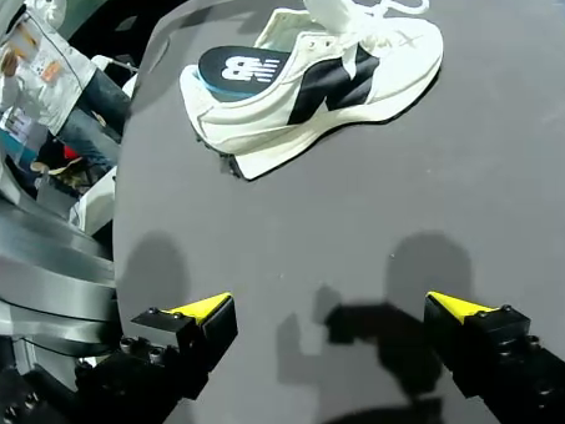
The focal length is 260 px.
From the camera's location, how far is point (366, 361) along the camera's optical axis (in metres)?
0.184

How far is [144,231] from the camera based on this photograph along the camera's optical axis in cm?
32.5

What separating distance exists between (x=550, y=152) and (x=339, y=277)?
0.870 feet

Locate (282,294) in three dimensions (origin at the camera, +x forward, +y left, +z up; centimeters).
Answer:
(23.0, 0.1, -7.4)

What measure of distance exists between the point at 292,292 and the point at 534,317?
0.732ft

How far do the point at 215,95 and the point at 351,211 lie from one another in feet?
0.511

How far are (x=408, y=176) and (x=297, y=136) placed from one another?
11.4 centimetres

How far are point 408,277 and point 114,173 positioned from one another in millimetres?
956

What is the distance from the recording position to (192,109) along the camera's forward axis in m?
0.206

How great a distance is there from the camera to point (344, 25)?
0.575ft

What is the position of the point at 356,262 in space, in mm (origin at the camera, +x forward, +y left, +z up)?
(215, -62, -43)

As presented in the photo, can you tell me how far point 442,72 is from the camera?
243 mm

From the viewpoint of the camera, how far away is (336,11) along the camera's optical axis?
161mm

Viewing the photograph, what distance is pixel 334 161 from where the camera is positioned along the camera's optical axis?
254 mm

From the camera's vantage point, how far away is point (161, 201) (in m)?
0.329

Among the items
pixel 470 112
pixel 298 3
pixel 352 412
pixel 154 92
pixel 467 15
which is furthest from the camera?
pixel 154 92

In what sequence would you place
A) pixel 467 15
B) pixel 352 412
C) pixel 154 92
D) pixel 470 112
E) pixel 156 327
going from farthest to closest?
pixel 154 92 > pixel 467 15 > pixel 470 112 > pixel 352 412 > pixel 156 327

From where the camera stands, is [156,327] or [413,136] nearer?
[156,327]

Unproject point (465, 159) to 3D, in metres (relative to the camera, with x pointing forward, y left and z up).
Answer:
(0.204, -0.173, 0.051)

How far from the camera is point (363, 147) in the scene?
24.8cm

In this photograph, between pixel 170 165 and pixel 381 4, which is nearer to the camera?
pixel 381 4

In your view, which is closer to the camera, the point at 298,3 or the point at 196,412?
the point at 196,412

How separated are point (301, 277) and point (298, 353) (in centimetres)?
6.9
